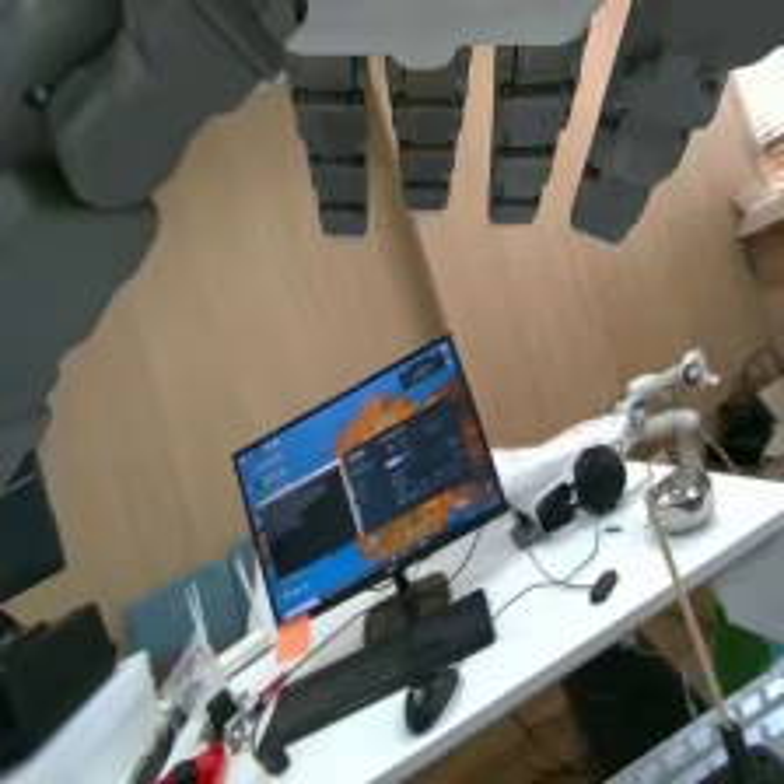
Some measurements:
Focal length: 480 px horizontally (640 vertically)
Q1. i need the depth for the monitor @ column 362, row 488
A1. 1074 mm.

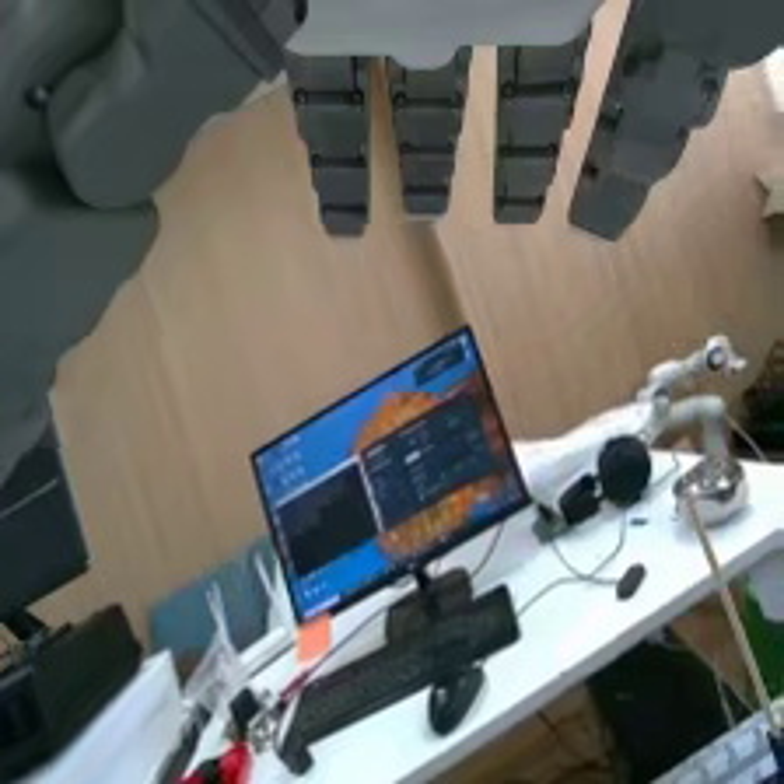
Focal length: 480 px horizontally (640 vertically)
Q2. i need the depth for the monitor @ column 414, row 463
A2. 1058 mm.

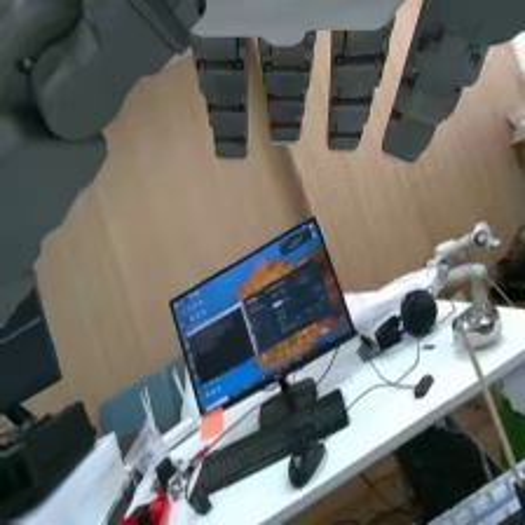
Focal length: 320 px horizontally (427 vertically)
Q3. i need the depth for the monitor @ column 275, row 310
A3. 1063 mm.

